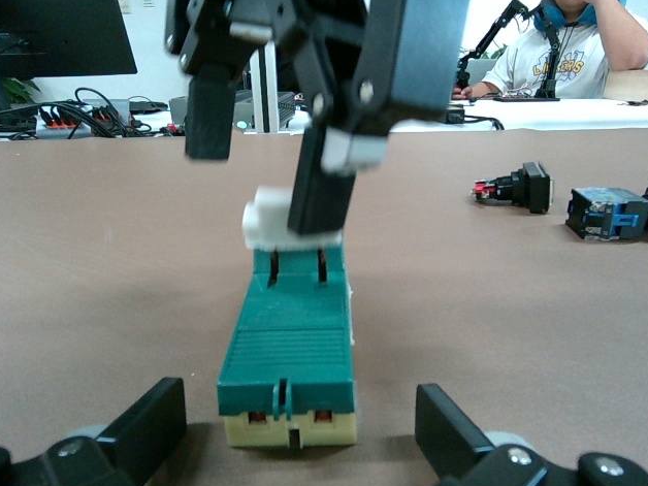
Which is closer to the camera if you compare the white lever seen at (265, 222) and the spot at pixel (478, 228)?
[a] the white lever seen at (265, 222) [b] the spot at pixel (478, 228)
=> a
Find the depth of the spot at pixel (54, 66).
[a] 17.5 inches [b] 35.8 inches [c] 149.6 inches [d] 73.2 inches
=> b
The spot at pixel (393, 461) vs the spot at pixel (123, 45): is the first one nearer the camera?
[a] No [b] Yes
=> b
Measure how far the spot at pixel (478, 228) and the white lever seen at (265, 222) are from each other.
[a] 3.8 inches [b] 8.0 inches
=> b
